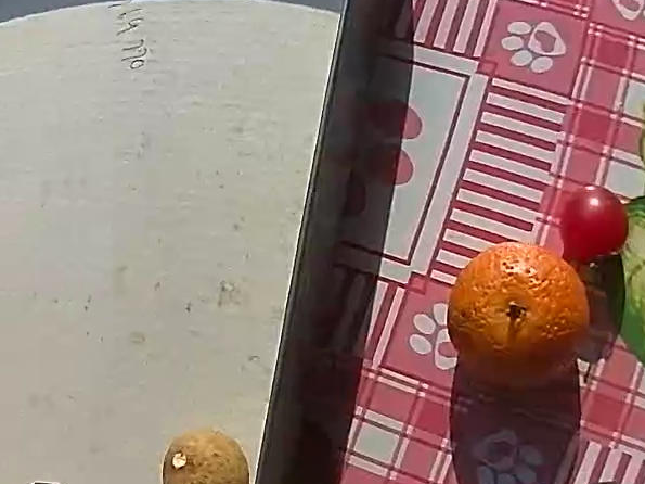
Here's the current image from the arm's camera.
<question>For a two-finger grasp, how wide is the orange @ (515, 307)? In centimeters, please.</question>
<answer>Around 3.6 cm</answer>
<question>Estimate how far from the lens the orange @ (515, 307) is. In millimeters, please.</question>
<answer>Around 152 mm</answer>
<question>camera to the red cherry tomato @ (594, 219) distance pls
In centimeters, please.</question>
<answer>Around 16.3 cm</answer>
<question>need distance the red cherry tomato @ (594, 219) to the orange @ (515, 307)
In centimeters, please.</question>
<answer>Around 3.6 cm</answer>
